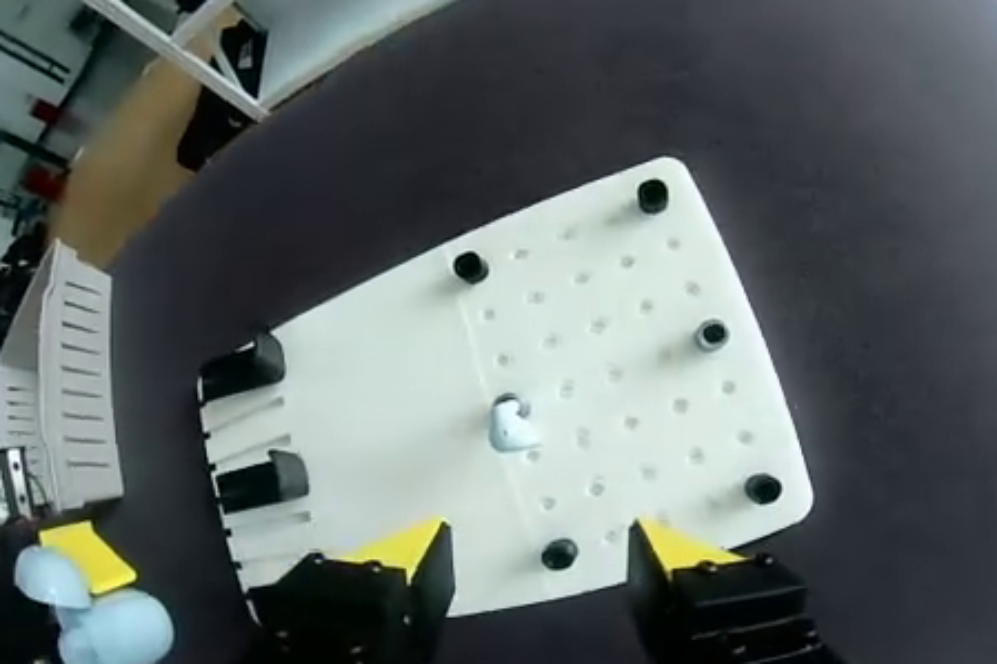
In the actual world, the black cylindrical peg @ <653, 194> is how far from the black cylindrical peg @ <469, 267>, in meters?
Roughly 0.082 m.
